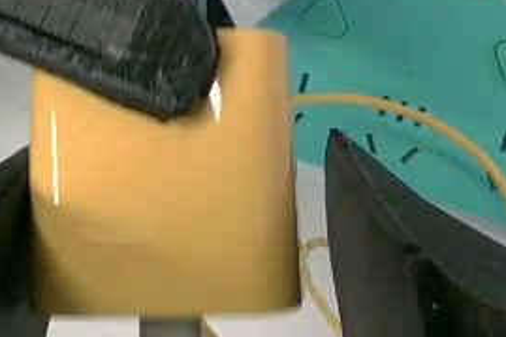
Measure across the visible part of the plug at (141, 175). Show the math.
Real span ≈ 4.0 cm
Edge pixels: (31, 180), (294, 169)
Apparent span = √((294 - 31)² + (180 - 169)²) = 263 px
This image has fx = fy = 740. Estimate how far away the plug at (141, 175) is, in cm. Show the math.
Distance from the camera = focal length × real span / apparent span = 740 × 4.0 / 263 = 11.3 cm
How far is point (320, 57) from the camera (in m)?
0.262
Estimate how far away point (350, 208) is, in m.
0.120
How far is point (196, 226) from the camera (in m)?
0.109
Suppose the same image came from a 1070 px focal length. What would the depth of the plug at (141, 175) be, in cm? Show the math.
Distance from the camera = focal length × real span / apparent span = 1070 × 4.0 / 263 = 16.3 cm
